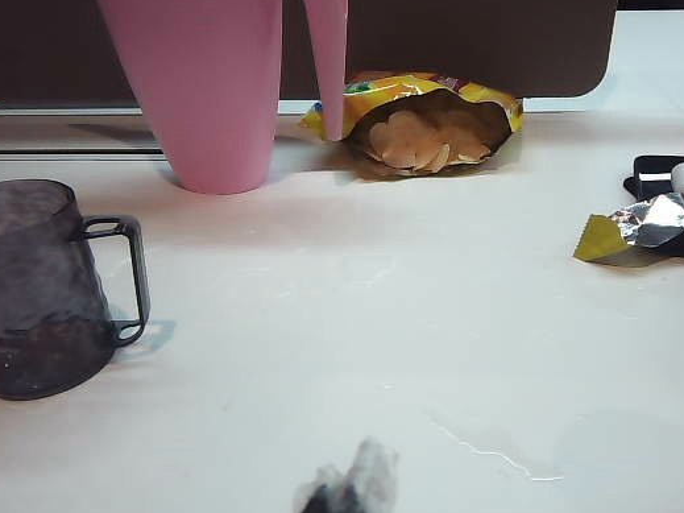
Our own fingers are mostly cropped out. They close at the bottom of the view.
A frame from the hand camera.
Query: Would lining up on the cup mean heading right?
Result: nope
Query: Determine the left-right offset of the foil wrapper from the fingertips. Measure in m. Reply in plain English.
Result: Centering the tool tip on the foil wrapper calls for a sideways translation of 0.166 meters right.
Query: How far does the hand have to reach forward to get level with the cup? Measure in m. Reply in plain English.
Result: Counting only the direction the gripper points, the cup is ahead of the jaw tips by 0.181 meters.
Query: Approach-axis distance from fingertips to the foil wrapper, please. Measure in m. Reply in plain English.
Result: The remaining forward travel before the fingers are even with the foil wrapper is 0.307 meters.
